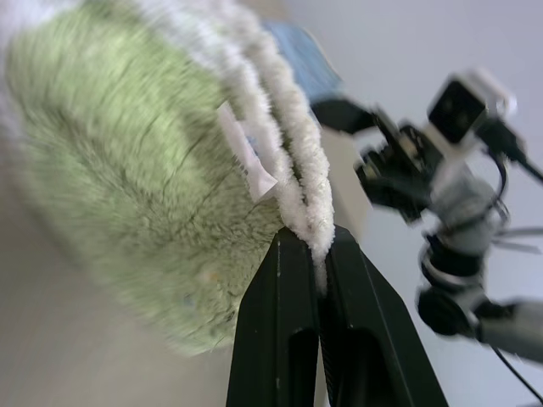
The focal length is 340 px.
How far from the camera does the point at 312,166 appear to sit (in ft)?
0.271

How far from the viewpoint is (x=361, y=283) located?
0.068 meters

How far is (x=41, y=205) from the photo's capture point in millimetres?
136

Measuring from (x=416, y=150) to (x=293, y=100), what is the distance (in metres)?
0.199

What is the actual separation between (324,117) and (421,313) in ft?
0.869

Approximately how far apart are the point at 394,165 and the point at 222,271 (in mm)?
201

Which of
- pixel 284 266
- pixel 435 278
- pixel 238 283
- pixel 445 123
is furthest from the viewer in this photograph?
pixel 435 278

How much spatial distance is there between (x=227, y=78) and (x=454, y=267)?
351mm

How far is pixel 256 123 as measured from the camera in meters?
0.086

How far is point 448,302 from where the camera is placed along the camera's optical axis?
0.361m

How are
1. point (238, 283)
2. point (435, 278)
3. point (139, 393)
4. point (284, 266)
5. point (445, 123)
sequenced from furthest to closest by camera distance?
point (435, 278)
point (445, 123)
point (139, 393)
point (238, 283)
point (284, 266)

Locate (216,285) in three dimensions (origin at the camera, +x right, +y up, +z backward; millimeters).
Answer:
(-18, -28, -112)

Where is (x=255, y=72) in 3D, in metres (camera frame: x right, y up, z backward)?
(-0.004, 0.036, -0.090)

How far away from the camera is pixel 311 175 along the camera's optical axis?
82 millimetres

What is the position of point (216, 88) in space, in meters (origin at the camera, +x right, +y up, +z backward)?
(-0.016, 0.033, -0.096)

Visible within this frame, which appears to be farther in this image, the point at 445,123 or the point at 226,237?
the point at 445,123

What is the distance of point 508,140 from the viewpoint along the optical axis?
0.239 meters

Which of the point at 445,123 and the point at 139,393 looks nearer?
the point at 139,393

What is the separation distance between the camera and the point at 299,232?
7.8cm

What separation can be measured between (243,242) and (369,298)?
1.87 inches

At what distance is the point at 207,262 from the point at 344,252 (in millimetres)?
56

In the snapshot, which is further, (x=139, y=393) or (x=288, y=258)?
(x=139, y=393)

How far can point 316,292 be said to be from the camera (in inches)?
2.85
